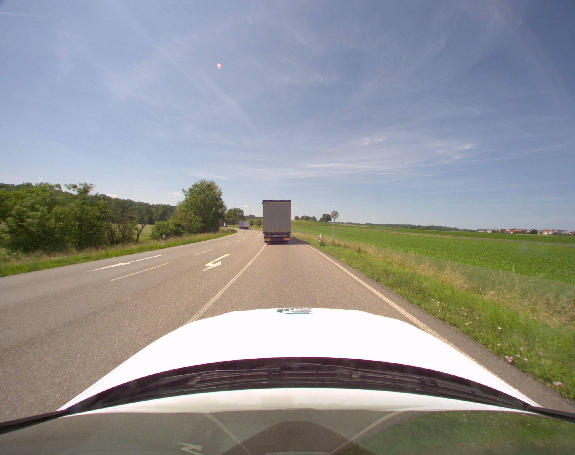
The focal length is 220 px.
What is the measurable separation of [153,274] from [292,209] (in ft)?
42.7

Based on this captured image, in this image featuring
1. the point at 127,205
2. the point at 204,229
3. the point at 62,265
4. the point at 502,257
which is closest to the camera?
the point at 62,265

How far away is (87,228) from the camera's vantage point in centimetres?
1871

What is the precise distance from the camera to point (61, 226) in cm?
1528

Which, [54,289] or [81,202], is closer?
[54,289]

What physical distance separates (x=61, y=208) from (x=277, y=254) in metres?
16.1

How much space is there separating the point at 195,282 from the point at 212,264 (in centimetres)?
297

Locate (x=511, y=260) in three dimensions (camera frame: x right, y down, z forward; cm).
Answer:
(2292, 357, 2244)

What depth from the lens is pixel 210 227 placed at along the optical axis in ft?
180

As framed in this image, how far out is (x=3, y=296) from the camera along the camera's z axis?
4.96m

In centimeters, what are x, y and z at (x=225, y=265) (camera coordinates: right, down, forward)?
(-275, 162, 896)

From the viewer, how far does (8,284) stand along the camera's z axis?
19.6 feet

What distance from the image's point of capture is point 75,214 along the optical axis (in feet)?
56.8

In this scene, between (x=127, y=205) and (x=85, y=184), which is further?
(x=127, y=205)

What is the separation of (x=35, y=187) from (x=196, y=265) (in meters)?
18.5

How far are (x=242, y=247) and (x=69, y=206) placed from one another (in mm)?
13436

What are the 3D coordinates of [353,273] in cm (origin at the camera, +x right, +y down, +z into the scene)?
(206, 154, 712)

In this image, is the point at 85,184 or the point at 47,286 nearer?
the point at 47,286

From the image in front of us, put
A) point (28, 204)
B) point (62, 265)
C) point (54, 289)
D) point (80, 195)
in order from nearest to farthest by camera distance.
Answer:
1. point (54, 289)
2. point (62, 265)
3. point (28, 204)
4. point (80, 195)

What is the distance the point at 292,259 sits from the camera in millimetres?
10363

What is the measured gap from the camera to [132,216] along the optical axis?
23821 mm

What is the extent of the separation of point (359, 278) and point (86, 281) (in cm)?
802

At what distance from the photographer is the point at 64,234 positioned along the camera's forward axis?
16856 mm
